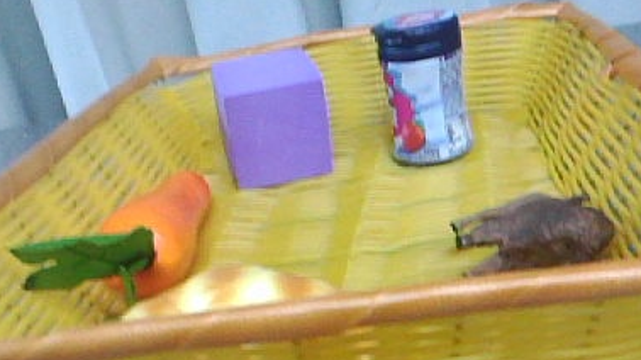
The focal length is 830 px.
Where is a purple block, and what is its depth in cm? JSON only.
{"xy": [270, 94], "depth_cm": 46.0}
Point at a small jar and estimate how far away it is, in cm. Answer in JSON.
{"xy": [418, 43], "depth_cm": 44.9}
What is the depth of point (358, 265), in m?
0.388
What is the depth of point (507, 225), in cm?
33.0
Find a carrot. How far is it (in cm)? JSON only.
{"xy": [141, 253], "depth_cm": 35.5}
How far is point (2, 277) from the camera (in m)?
0.326
